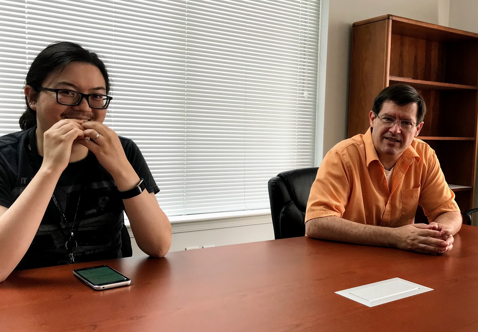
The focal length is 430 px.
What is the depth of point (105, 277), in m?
1.125
